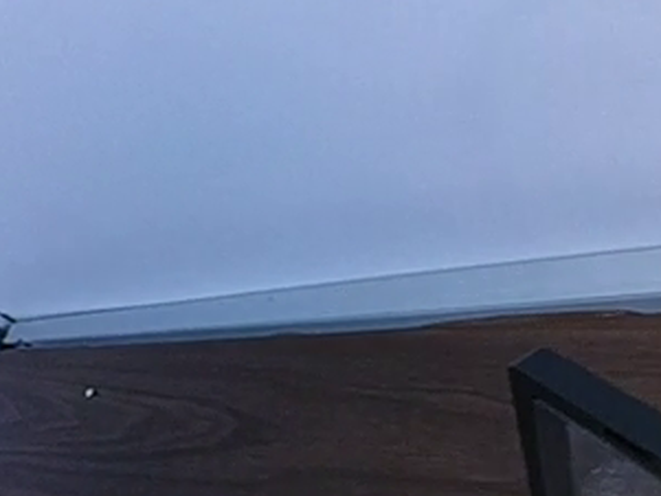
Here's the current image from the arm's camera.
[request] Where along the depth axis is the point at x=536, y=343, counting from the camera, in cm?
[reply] About 24.6 cm.
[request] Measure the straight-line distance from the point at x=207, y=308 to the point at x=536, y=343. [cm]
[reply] Around 21.4 cm.
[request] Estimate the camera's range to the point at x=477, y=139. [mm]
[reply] About 246 mm from the camera.
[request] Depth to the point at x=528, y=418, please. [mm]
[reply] The point at x=528, y=418 sits about 169 mm away.
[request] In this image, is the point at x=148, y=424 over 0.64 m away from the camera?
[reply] No.
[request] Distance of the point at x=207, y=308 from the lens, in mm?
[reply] Somewhere near 410 mm.
